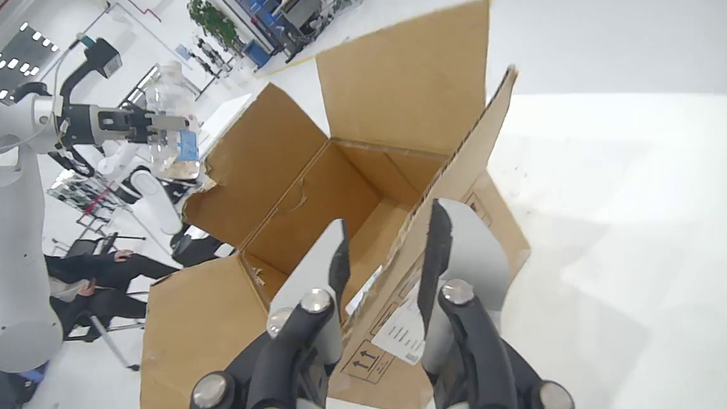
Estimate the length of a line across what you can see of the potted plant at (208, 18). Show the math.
Real size ≈ 114.4 cm
Edges: (189, 2), (242, 46)
Size in the image = √((242 - 189)² + (46 - 2)²) = 69 px
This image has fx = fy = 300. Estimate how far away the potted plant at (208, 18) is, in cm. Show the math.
Depth = focal length · real size / size in the image = 300 · 114.4 / 69 = 497.4 cm
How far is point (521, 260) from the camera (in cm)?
35.2
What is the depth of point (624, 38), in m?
1.18
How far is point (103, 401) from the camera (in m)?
2.36
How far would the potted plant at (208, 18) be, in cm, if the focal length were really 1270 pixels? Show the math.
Depth = focal length · real size / size in the image = 1270 · 114.4 / 69 = 2105.6 cm
